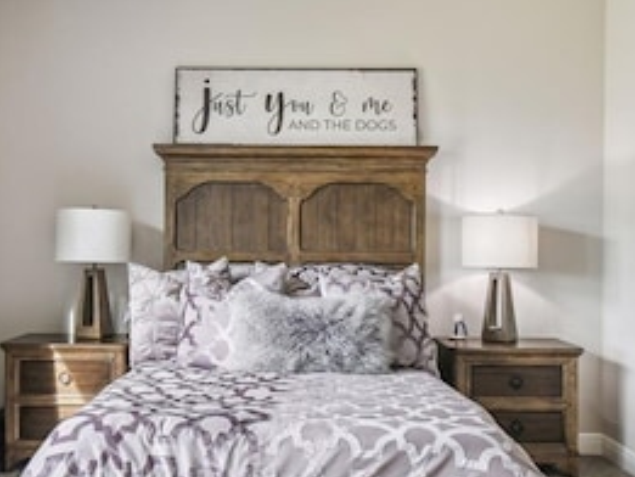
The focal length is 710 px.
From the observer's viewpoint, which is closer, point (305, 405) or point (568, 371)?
point (305, 405)

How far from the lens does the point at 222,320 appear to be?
3.17m

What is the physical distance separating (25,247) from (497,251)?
266cm

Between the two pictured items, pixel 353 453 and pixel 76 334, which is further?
pixel 76 334

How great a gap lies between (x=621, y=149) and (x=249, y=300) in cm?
226

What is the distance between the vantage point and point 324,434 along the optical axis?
214 centimetres

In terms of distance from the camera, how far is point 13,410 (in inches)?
139

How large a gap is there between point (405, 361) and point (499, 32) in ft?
6.77

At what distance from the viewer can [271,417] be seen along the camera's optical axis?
89.1 inches

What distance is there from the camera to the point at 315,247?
4010mm

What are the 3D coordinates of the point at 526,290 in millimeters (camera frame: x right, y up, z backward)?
(1199, -312, -4149)

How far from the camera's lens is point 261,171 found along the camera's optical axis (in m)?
4.01

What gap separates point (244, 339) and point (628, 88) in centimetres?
248

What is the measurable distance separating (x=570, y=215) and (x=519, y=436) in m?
1.34

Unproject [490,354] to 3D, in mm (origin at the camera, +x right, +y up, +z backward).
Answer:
(869, -595, -3622)

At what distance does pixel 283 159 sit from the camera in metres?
4.00

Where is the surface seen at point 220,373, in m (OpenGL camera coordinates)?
(-0.42, -0.57, -2.94)

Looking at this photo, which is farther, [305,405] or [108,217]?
[108,217]

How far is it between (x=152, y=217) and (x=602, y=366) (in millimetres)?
2742

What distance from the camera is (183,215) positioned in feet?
13.2

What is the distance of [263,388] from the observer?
265 cm
